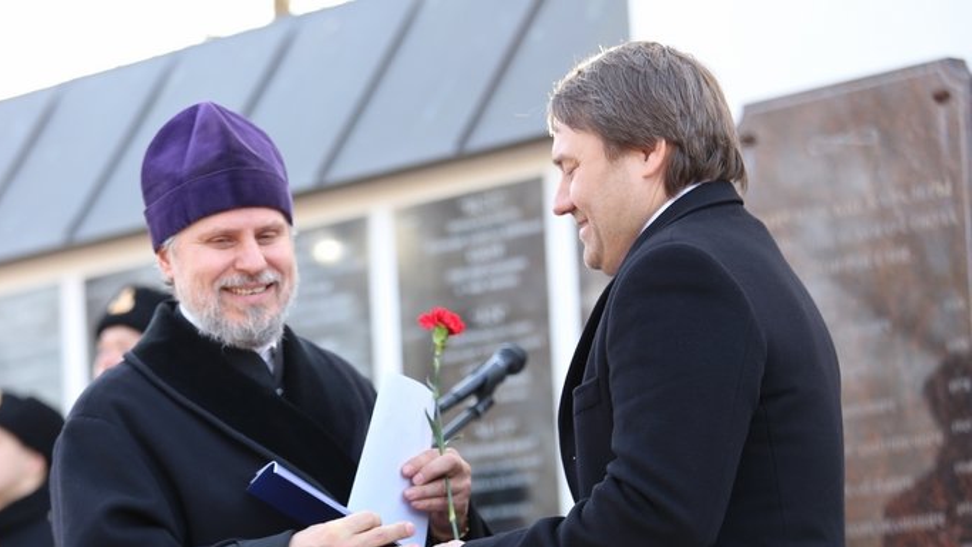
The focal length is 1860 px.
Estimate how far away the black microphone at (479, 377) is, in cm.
464.8
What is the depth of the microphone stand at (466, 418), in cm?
456.6
